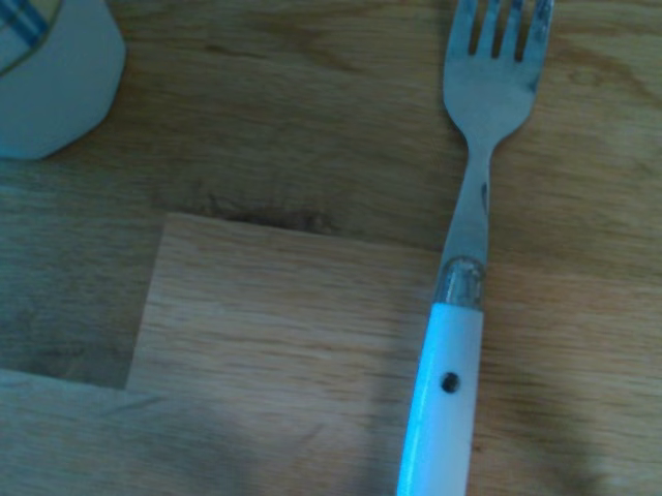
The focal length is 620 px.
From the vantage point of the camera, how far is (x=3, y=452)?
0.624ft

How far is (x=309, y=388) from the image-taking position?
7.39 inches

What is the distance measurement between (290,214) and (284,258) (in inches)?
0.58

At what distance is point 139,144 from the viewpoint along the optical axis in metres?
0.208

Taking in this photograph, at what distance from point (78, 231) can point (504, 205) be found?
137 millimetres

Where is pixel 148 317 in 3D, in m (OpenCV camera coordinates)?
(-0.060, 0.021, 0.196)

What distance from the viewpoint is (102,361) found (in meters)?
0.194

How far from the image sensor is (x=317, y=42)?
0.689 feet

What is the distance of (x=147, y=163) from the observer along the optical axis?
0.206 metres

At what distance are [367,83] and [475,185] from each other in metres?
0.051

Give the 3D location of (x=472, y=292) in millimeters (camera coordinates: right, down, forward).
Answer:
(38, 12, 176)

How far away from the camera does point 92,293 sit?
0.199 m

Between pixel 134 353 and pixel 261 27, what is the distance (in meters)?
0.116

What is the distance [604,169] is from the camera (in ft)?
0.635

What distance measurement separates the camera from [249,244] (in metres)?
0.198

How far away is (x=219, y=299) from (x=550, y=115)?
120 millimetres

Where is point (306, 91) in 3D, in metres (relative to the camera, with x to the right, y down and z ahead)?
(-0.011, -0.053, 0.207)

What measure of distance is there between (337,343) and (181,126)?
8.9 centimetres
